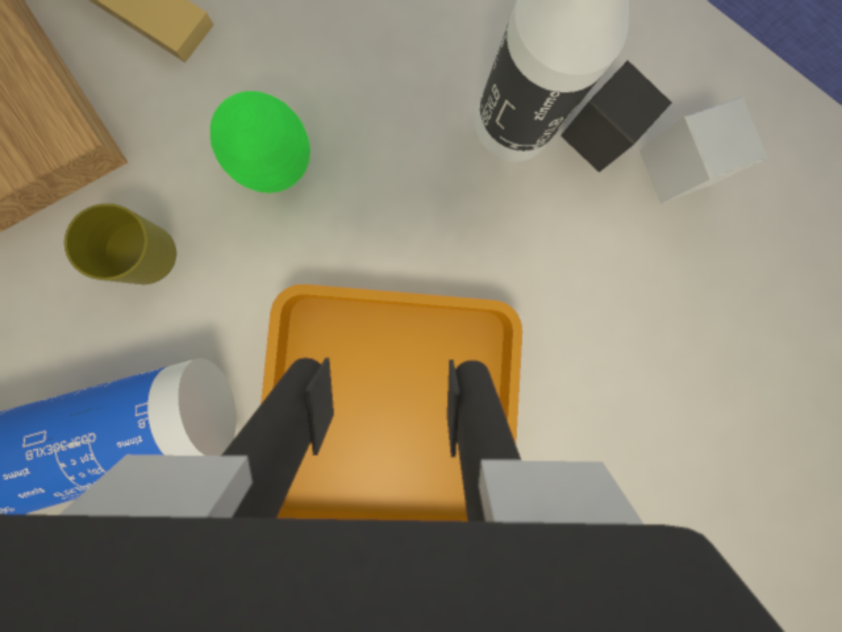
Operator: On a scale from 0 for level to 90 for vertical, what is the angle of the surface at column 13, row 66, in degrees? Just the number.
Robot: 0
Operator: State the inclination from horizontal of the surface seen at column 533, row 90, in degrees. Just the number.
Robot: 90
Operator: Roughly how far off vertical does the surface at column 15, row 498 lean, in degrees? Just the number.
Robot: 55
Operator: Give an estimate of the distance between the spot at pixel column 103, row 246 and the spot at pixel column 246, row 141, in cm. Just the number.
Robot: 12.6
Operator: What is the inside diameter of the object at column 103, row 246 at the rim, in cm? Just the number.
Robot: 4.3
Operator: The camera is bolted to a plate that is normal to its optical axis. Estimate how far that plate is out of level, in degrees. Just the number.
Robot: 5
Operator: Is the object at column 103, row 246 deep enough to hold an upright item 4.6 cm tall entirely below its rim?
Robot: No
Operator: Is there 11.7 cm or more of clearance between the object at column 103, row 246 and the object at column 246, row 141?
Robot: No
